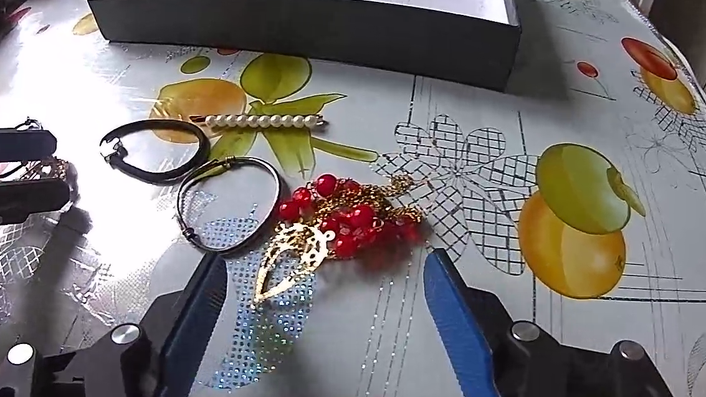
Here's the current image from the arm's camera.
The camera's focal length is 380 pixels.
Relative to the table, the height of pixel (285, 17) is three centimetres.
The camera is thirteen centimetres above the table.
